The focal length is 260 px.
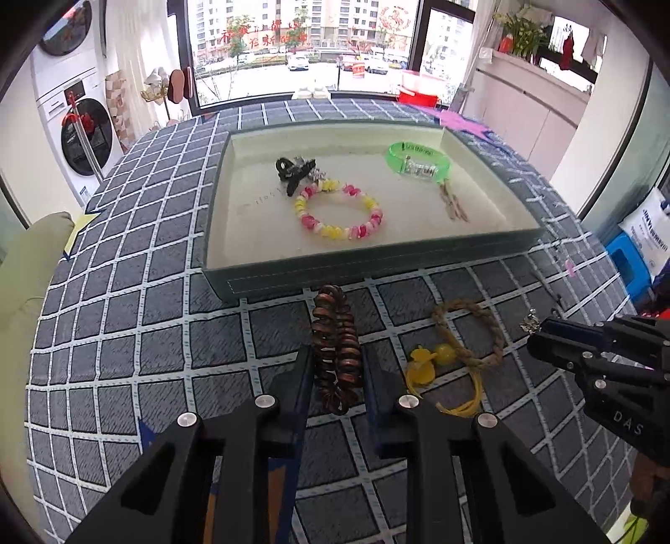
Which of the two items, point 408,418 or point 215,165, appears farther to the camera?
point 215,165

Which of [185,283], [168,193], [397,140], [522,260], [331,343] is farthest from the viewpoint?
[397,140]

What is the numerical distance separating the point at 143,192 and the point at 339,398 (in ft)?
1.024

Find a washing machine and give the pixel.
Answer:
[99,129]

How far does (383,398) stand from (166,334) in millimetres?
146

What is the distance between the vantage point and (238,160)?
256 millimetres

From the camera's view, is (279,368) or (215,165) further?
(215,165)

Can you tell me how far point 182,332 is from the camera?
5.74 inches

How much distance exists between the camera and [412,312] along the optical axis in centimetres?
16.5

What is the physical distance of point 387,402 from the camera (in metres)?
0.076

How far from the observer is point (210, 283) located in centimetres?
14.2

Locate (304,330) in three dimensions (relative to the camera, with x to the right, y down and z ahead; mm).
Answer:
(-20, 27, 154)

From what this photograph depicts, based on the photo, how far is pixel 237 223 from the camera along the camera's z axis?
0.651 ft

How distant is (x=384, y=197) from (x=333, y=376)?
0.576 ft

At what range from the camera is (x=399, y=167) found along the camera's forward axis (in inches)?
9.84

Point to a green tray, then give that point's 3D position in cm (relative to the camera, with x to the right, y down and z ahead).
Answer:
(369, 268), at (2.0, -1.1, 16.6)

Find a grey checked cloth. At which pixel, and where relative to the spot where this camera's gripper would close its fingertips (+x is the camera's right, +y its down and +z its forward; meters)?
(126, 335), offset (-0.153, 0.001, 0.008)

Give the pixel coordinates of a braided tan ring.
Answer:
[469,335]

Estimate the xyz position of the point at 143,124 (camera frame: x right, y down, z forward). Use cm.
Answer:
(-133.8, -111.3, 112.5)

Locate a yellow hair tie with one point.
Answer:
(440, 373)

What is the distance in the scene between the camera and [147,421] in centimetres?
11.0

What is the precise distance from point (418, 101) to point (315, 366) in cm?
199.2

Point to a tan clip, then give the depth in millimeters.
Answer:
(454, 203), 232 millimeters
